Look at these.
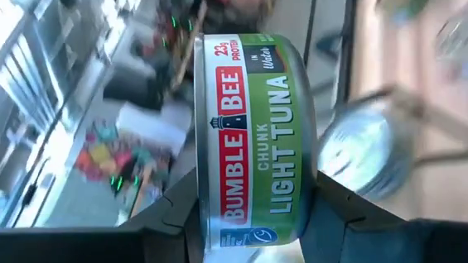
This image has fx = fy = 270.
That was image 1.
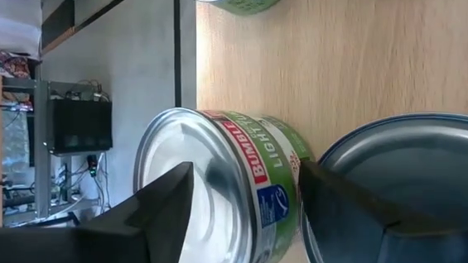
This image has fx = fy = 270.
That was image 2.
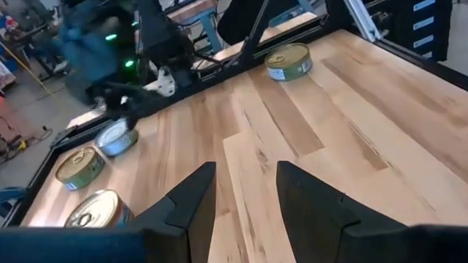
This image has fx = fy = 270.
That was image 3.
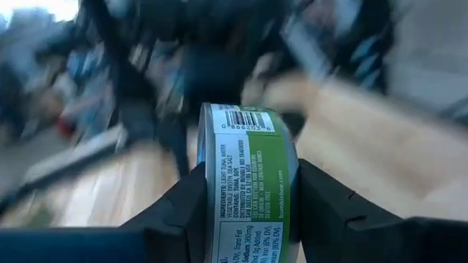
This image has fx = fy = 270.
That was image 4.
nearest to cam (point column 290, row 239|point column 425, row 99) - Point column 290, row 239
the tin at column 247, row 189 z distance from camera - 0.3 feet
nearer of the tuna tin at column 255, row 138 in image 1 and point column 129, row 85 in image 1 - The tuna tin at column 255, row 138 in image 1
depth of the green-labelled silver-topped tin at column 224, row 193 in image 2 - 0.3 feet
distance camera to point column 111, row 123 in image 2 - 8.2 feet
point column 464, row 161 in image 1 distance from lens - 1.1 feet
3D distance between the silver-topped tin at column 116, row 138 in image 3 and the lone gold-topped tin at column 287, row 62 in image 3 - 1.2 feet
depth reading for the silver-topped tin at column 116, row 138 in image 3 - 1.7 feet
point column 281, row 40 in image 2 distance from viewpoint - 0.5 feet
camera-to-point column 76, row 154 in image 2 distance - 7.8 feet
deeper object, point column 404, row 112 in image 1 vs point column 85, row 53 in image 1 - Point column 85, row 53 in image 1
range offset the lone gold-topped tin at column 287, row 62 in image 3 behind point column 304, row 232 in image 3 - 1.4 feet
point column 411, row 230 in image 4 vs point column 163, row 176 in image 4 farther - Point column 163, row 176 in image 4
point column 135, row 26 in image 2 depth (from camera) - 7.1 feet
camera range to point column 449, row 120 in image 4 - 1.0 feet
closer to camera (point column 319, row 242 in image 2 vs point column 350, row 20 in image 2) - Point column 319, row 242 in image 2
